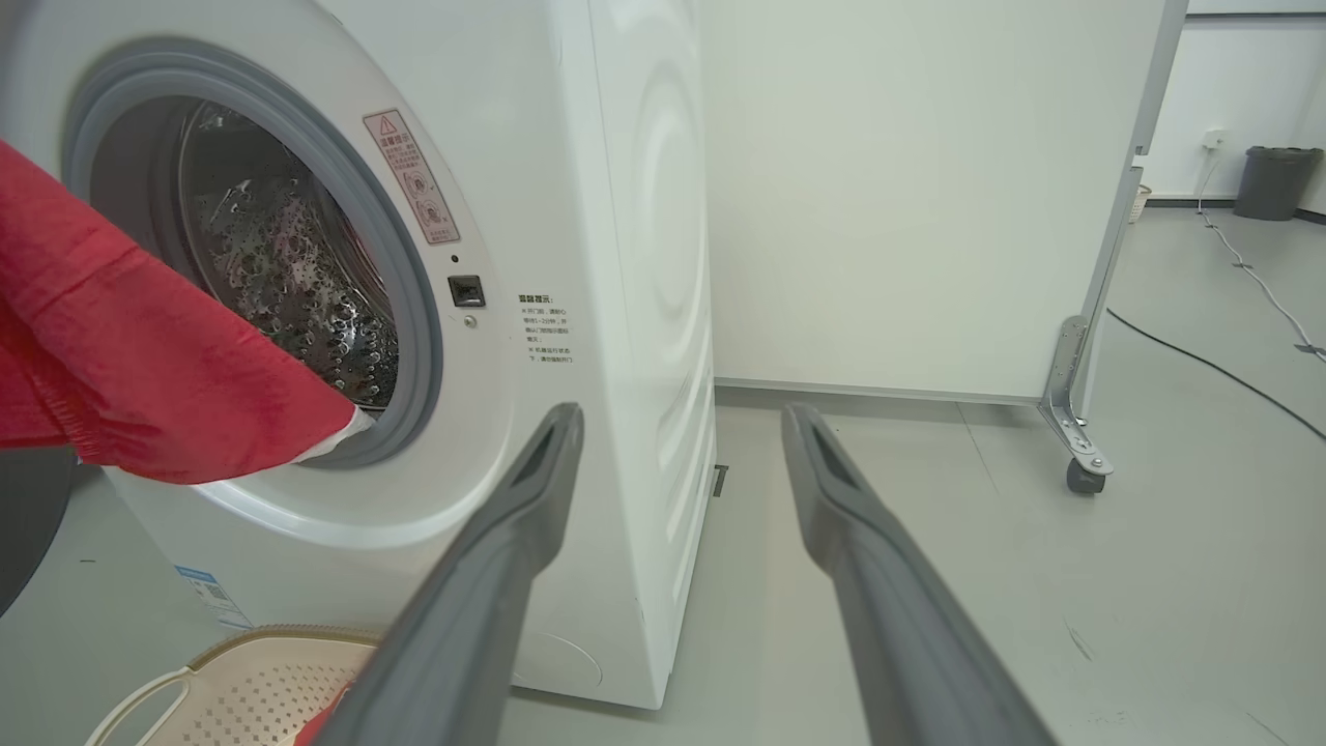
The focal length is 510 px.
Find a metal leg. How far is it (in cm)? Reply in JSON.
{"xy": [1089, 472], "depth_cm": 73.3}
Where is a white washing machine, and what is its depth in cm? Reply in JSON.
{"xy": [407, 167], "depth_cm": 30.3}
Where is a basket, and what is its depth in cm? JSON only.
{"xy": [274, 675], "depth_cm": 51.0}
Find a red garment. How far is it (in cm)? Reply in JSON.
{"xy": [145, 376], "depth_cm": 26.6}
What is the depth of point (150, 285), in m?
0.255
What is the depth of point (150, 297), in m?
0.257
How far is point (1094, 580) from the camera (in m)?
0.629
